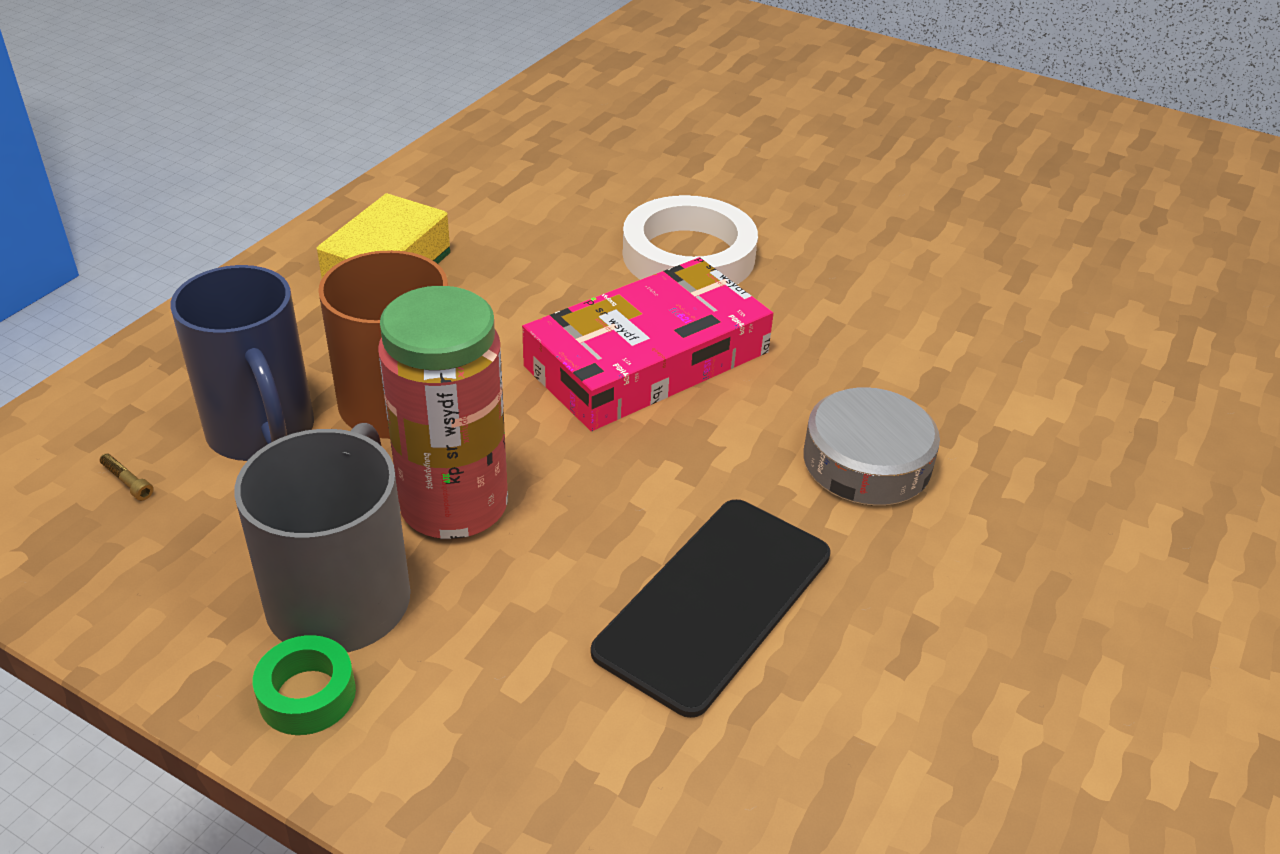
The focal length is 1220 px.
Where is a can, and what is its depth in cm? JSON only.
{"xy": [871, 446], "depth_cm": 77.5}
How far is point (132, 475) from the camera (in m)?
0.768
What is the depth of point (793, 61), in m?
1.278
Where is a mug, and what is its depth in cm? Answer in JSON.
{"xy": [243, 358], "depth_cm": 74.2}
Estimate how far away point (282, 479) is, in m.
0.686
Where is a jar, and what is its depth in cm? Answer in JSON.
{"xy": [445, 410], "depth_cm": 67.5}
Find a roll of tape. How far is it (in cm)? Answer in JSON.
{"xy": [689, 219], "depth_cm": 101.7}
